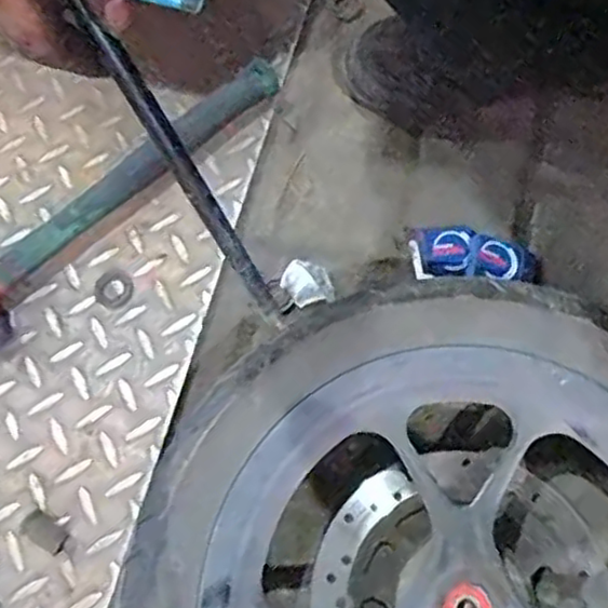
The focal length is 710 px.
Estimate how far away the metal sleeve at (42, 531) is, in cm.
52.9
